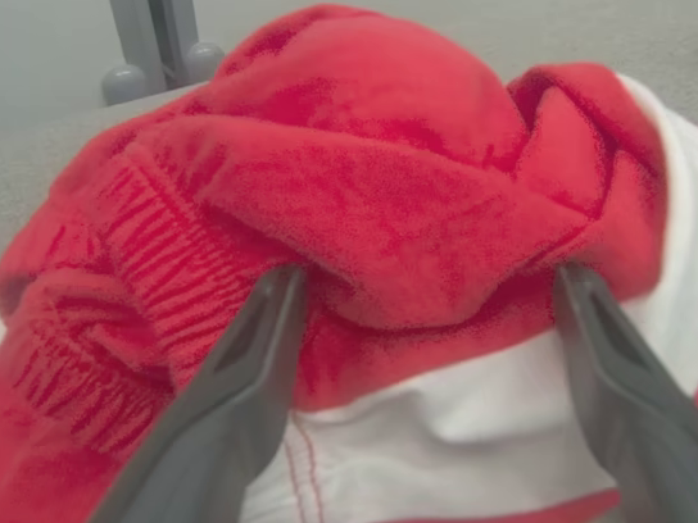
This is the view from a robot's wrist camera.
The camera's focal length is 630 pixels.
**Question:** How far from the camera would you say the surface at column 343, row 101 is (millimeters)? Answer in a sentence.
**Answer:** That's 114 mm.

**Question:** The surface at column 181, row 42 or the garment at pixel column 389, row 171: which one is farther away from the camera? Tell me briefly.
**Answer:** Looks like the surface at column 181, row 42.

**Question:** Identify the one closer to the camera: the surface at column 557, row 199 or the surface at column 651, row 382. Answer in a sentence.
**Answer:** It's the surface at column 651, row 382.

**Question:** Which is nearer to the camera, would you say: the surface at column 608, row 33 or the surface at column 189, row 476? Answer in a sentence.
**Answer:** The surface at column 189, row 476 sits closer.

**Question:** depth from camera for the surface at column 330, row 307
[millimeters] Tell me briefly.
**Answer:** Maybe 106 mm.

